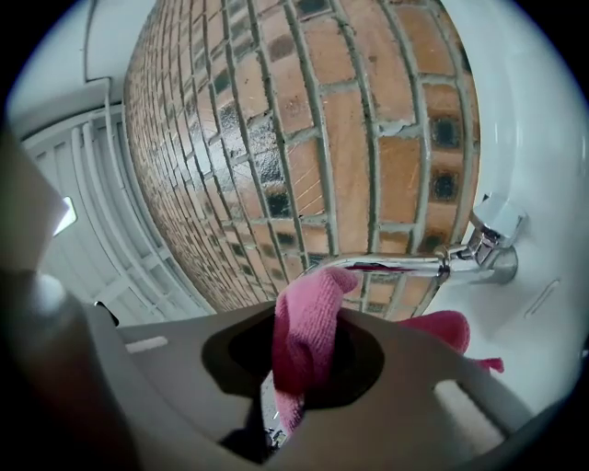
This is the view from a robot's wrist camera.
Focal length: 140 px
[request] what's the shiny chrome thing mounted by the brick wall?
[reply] A tap with a pipe or spout
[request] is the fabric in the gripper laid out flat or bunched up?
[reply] It's bunched up between the gripper's fingers.
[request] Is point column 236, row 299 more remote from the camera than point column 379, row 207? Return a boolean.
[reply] True
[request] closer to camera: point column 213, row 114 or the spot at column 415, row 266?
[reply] The spot at column 415, row 266.
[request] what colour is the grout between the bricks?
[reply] Grey
